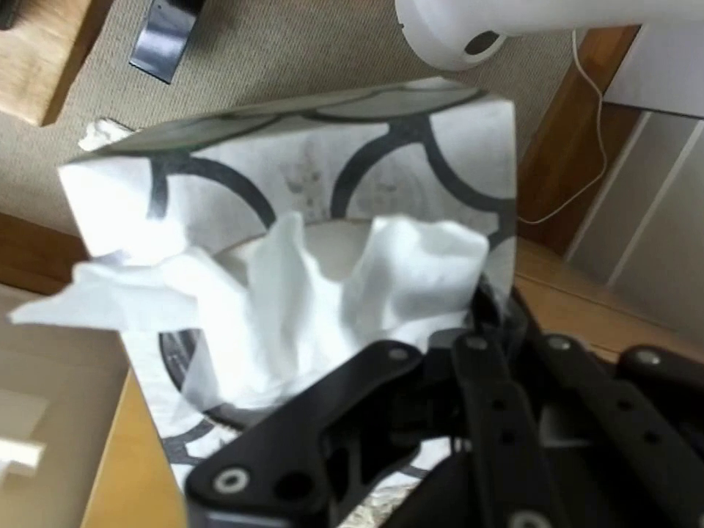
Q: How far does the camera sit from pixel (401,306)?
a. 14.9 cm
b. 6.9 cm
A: a
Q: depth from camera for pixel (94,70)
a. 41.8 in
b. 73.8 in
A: a
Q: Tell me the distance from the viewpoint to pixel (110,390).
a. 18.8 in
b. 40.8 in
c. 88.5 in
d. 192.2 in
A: b
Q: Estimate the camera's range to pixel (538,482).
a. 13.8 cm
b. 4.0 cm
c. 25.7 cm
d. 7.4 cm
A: d
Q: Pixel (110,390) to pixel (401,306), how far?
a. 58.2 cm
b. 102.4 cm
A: b
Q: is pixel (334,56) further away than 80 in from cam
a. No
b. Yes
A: a
